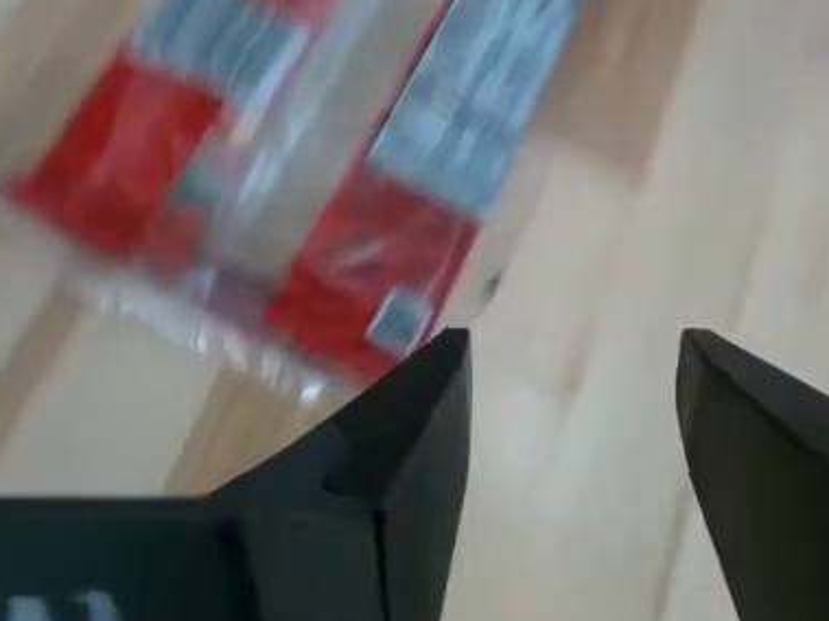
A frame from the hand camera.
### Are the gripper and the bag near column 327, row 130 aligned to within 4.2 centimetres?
no

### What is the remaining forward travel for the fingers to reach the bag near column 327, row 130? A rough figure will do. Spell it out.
eight centimetres

